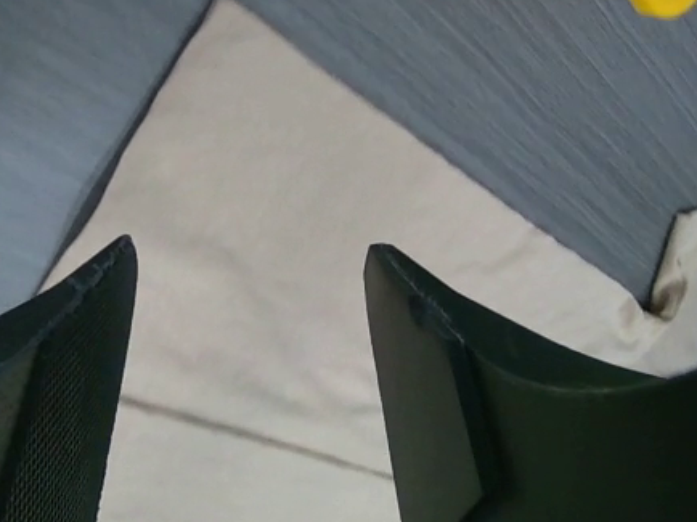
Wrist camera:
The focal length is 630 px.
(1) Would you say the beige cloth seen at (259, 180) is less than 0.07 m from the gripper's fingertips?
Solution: no
